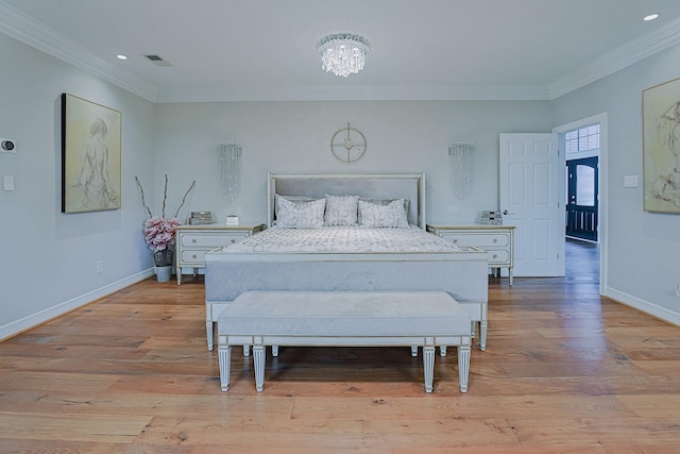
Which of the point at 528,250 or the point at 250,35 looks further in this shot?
the point at 528,250

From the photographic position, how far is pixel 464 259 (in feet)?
8.95

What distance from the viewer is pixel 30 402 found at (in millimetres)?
2078

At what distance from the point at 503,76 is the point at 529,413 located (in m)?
3.97

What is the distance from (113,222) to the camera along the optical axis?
14.7 ft

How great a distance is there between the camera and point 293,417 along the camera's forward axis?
1.95 metres

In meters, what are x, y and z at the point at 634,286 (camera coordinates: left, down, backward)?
(-2.83, 0.57, -3.85)

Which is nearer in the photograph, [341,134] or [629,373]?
[629,373]

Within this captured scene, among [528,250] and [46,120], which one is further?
[528,250]

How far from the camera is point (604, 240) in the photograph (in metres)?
4.29

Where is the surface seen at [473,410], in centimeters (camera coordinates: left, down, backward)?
(-66, 91, -199)

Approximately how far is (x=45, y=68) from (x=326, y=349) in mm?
3365

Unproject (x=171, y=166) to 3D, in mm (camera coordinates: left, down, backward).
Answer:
(2265, -814, -5383)

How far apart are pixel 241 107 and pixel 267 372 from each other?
12.7 ft

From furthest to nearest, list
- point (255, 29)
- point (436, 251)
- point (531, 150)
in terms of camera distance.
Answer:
point (531, 150)
point (255, 29)
point (436, 251)

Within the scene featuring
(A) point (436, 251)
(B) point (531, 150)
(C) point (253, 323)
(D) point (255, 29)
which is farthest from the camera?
(B) point (531, 150)

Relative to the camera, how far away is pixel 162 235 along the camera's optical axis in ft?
16.1

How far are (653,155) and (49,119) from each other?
209 inches

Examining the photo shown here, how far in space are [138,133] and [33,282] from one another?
2.31m

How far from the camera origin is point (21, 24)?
10.3 feet

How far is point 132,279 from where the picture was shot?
4.87 meters

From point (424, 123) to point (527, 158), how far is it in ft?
4.55

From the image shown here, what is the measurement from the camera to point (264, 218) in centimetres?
535
